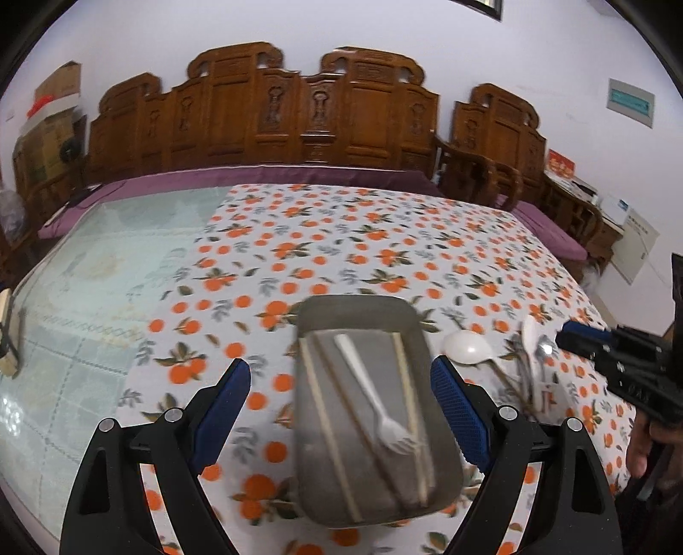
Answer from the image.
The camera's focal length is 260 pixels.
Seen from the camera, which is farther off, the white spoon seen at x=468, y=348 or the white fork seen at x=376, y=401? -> The farther one is the white spoon.
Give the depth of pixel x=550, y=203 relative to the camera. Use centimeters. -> Somewhere near 114.0 cm.
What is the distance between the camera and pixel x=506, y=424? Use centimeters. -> 6.3 cm.
